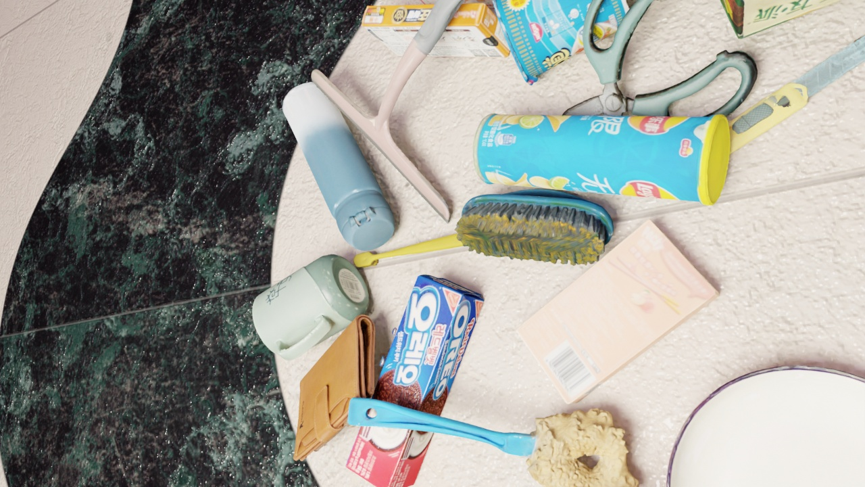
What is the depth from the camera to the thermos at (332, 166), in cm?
71.7
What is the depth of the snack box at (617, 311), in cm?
54.3
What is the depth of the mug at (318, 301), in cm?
67.2
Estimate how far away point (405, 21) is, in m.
0.661
